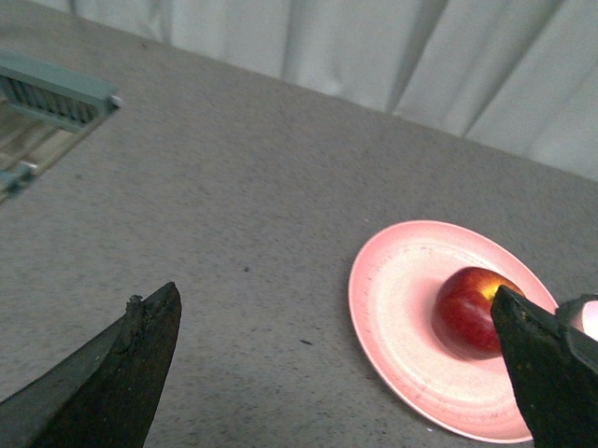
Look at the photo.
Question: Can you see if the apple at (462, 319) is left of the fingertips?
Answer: No

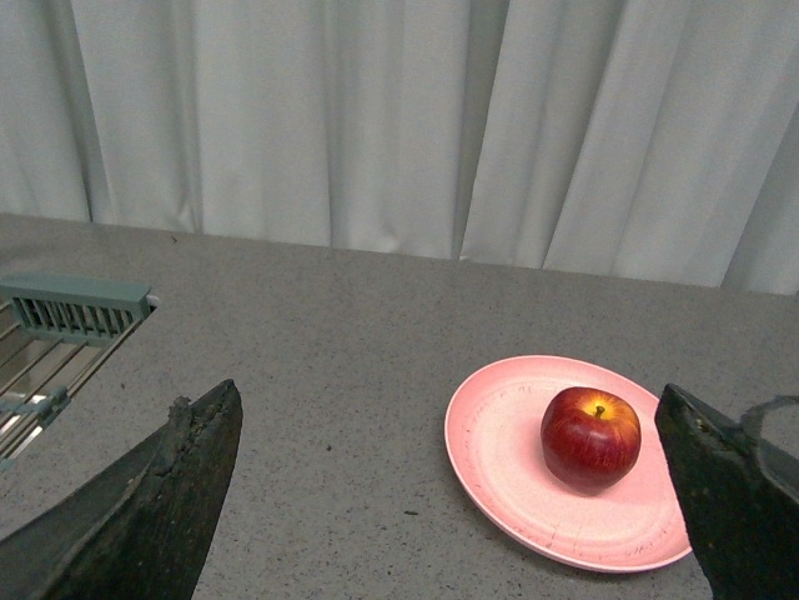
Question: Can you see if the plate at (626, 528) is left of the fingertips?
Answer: No

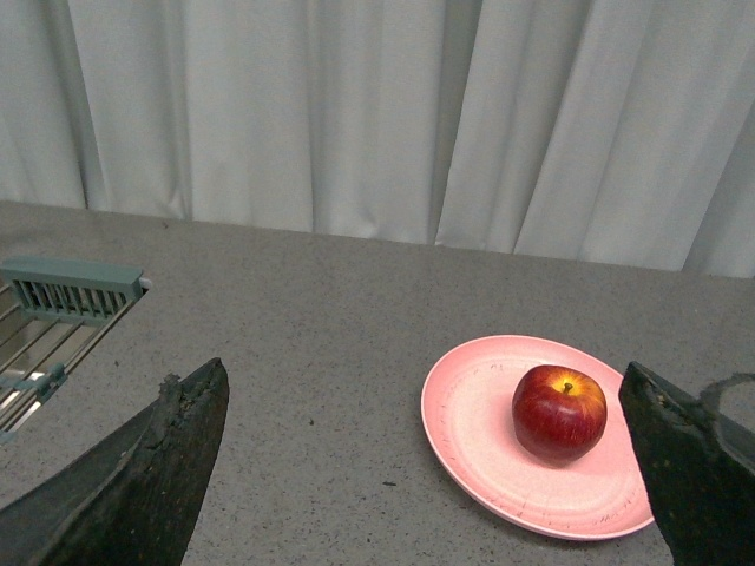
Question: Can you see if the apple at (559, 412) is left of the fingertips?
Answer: No

